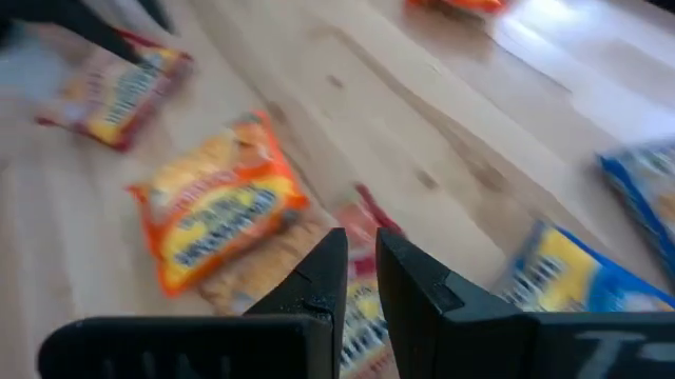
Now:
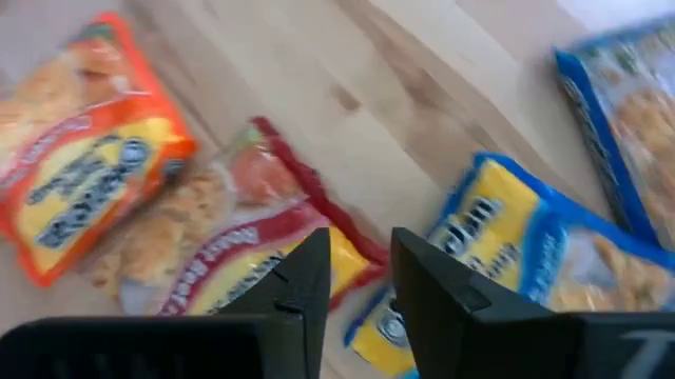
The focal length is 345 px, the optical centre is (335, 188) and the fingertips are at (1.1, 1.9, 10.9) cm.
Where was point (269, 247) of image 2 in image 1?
[361, 280]
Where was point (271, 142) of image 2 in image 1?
[367, 203]
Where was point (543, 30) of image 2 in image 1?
[585, 141]
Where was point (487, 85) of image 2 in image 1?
[543, 179]
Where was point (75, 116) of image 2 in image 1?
[226, 171]
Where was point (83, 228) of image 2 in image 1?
[212, 253]
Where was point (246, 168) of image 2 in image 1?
[348, 218]
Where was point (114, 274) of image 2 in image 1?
[230, 290]
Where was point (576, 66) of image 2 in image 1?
[616, 164]
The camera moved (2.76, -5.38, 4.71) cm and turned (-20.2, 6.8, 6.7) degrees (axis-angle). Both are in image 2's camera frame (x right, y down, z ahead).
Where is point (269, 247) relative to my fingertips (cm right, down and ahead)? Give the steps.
Same point in image 1: (361, 280)
Lens distortion: small
With the camera's turn undone = (361, 280) rotated by (20.2, -6.8, -6.7) degrees = (323, 155)
Shift in y = 155 − 247 = -92 px
Pixels from centre = 155 − 188 = -33 px
Depth = (focal length × move down − pixels from centre × move ahead) / shift = (345 × (-5.38) − (-33) × 4.71) / (-92) = (-1856.1 − (-155.43)) / (-92) = -1700.67 / (-92) = 18.5 cm
Right of the camera = (x − centre x) × depth / focal length = (269 − 335) × 18.5 / 345 = -3.5 cm
Down from the camera = (y − centre y) × depth / focal length = (247 − 188) × 18.5 / 345 = 3.2 cm
From the fingertips = (right, down, depth) − fingertips = (-3.5, 3.2, 18.5) − (1.1, 1.9, 10.9) = (-4.6, 1.3, 7.6) cm
If I closed now, would that point be between the fingertips? no
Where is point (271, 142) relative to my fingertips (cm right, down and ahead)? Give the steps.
Same point in image 1: (367, 203)
Lens distortion: small
With the camera's turn undone = (367, 203) rotated by (20.2, -6.8, -6.7) degrees = (320, 77)
Shift in y = 77 − 142 = -65 px
Pixels from centre = 77 − 188 = -111 px
Depth = (focal length × move down − pixels from centre × move ahead) / shift = (345 × (-5.38) − (-111) × 4.71) / (-65) = (-1856.1 − (-522.81)) / (-65) = -1333.29 / (-65) = 20.5 cm
Right of the camera = (x − centre x) × depth / focal length = (271 − 335) × 20.5 / 345 = -3.8 cm
Down from the camera = (y − centre y) × depth / focal length = (142 − 188) × 20.5 / 345 = -2.7 cm
From the fingertips = (right, down, depth) − fingertips = (-3.8, -2.7, 20.5) − (1.1, 1.9, 10.9) = (-4.9, -4.6, 9.6) cm
If I closed now, would that point be between the fingertips? no
